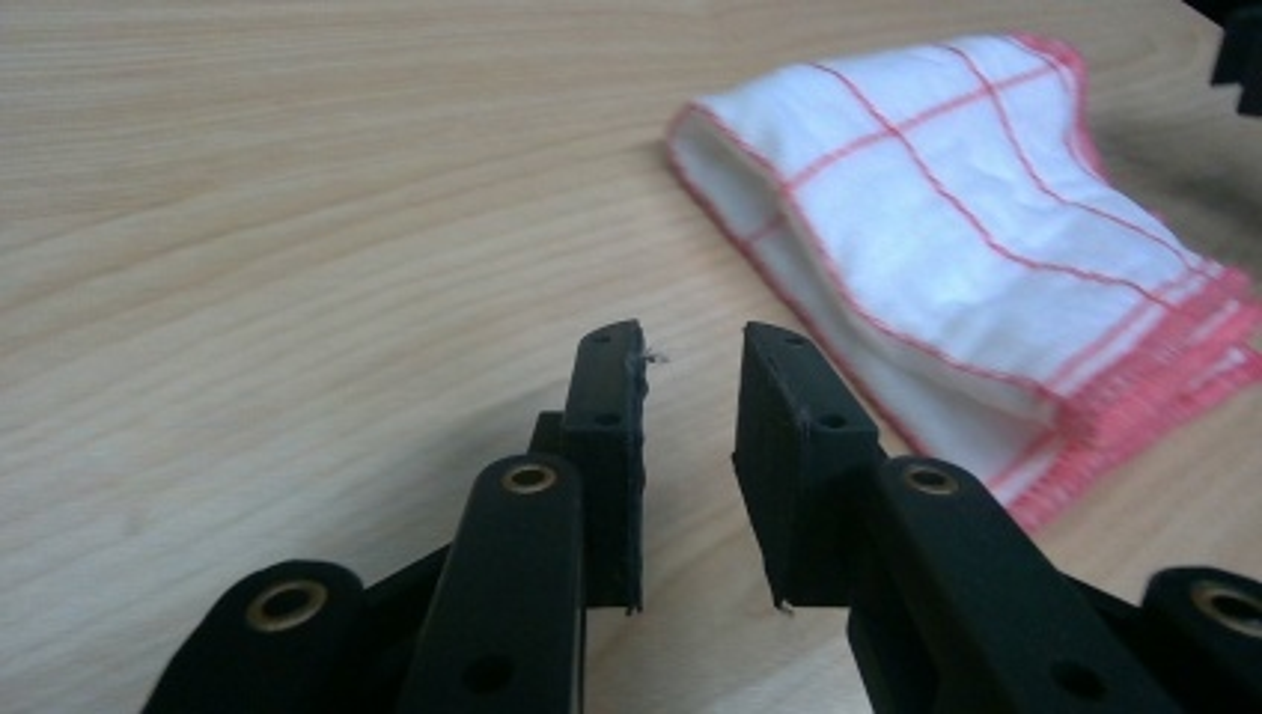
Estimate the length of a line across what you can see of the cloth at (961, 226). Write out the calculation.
Physical size: about 13.2 cm
Edge pixels: (836, 60), (1133, 455)
Size in the image = sqrt((1133 - 836)^2 + (455 - 60)^2) = 494 px
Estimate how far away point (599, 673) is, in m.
0.11
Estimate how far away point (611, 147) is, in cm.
18.5
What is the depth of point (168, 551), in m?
0.10
